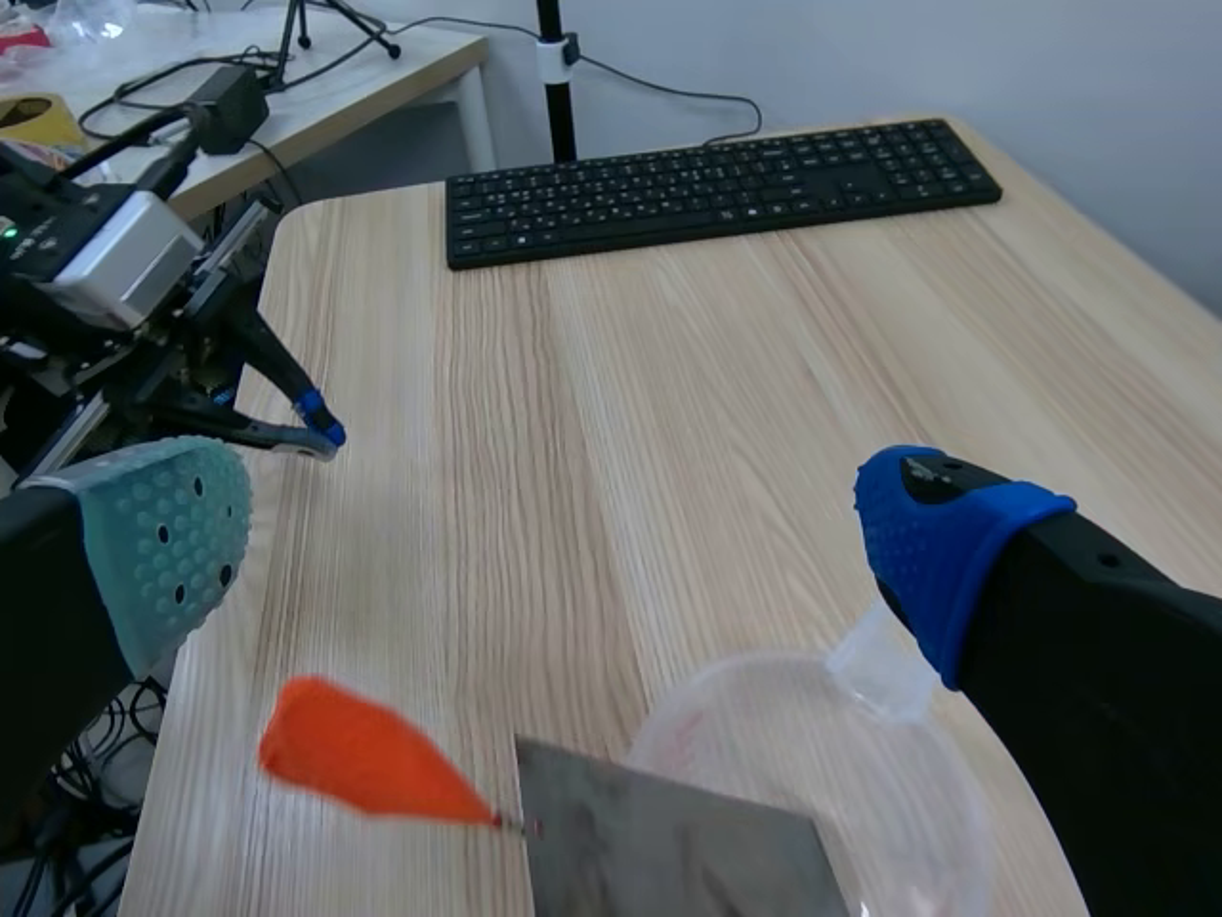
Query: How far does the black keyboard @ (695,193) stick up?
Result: 18 millimetres
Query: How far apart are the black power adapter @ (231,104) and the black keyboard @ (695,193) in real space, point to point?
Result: 423 millimetres
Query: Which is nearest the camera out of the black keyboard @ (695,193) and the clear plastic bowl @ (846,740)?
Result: The clear plastic bowl
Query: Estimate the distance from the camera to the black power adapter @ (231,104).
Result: 651 millimetres
